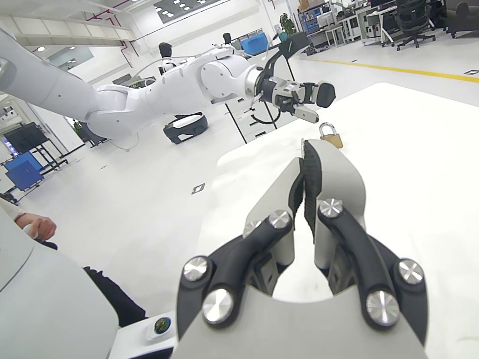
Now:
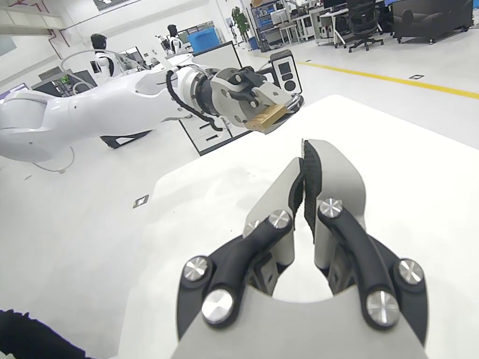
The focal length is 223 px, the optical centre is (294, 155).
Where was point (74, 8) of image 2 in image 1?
[142, 21]
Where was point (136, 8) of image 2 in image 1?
[195, 20]
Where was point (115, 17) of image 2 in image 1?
[177, 29]
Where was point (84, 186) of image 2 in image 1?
[149, 176]
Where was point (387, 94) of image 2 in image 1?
[439, 91]
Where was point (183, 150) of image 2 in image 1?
[235, 146]
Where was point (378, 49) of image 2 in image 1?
[429, 45]
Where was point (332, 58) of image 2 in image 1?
[379, 57]
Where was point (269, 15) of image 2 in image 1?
[316, 19]
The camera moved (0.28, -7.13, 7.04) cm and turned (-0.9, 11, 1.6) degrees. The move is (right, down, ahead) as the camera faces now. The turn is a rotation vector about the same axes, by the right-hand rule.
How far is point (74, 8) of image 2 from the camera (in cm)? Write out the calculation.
In image 1: (142, 21)
Lens distortion: too large to triangulate
Estimated depth ≈ 489.6 cm
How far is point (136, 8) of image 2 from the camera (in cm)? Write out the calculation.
In image 1: (195, 20)
Lens distortion: too large to triangulate
Estimated depth ≈ 537.7 cm
